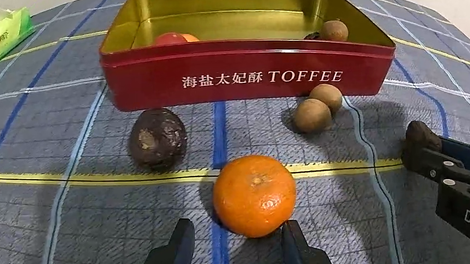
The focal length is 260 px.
- How wide must the gripper open to fit around the mandarin at (x=254, y=196)? Report lengths in millimetres. Tell me briefly.
- Something like 41 mm.
- Between the red toffee tin at (x=248, y=76) and the mandarin at (x=254, y=196), what's the distance? Report lengths in millimetres. Answer in a sentence.
- It comes to 98 mm.
- Given the red toffee tin at (x=248, y=76) and the mandarin at (x=254, y=196), return the one farther from the camera. Answer in a sentence.
- The red toffee tin is further.
